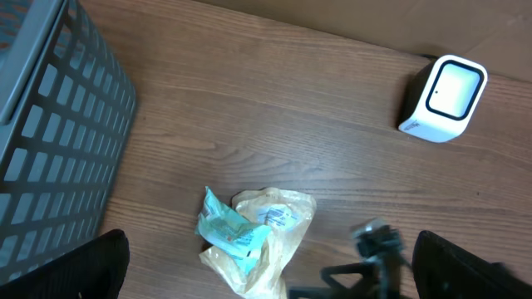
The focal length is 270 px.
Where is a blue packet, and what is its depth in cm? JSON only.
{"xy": [235, 235], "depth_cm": 37.3}
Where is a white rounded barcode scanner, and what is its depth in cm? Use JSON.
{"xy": [447, 85], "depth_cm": 42.3}
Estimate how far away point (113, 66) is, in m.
0.336
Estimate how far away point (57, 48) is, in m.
0.231
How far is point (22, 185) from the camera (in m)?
0.227
